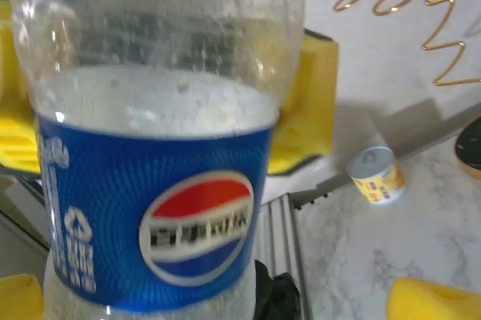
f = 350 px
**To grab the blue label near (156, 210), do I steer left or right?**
Left.

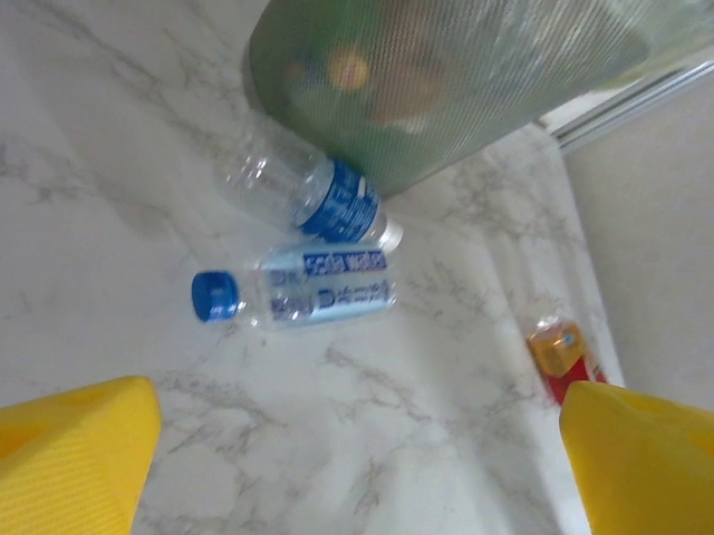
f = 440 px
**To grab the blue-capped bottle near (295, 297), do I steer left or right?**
Left.

